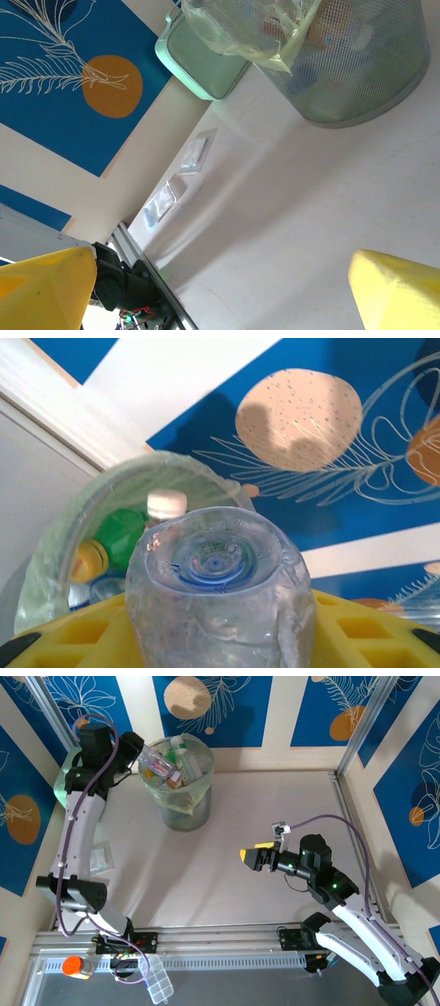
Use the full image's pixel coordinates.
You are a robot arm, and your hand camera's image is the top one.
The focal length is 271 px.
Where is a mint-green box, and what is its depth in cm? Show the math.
Pixel: (206, 68)
Edge pixels: (164, 30), (233, 88)
Apparent size = √((233 − 164)² + (88 − 30)²) = 90 px
Real size ≈ 23.2 cm
Distance from the camera = focal length × real size / apparent size = 271 × 23.2 / 90 = 69.9 cm
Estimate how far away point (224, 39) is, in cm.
34.1
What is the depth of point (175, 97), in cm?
81.6
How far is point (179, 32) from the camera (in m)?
0.648
